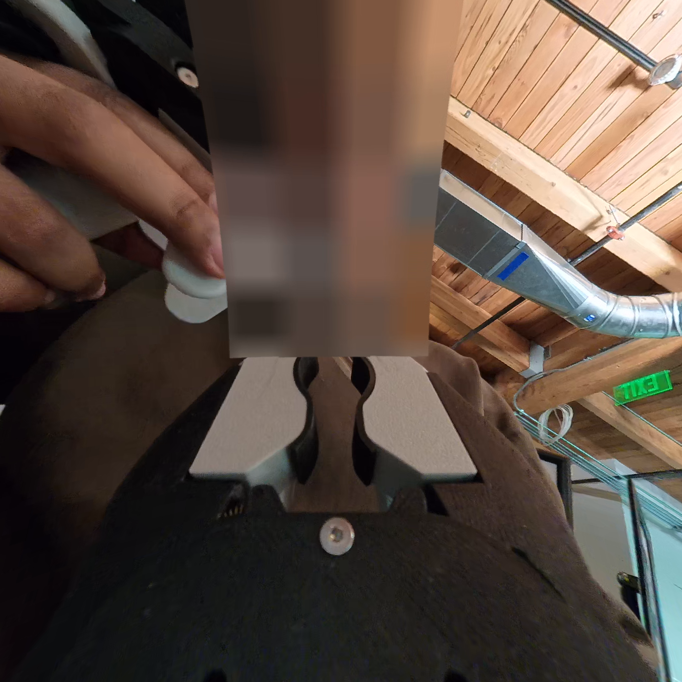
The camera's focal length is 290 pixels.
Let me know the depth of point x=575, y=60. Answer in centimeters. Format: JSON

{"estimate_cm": 166.4}

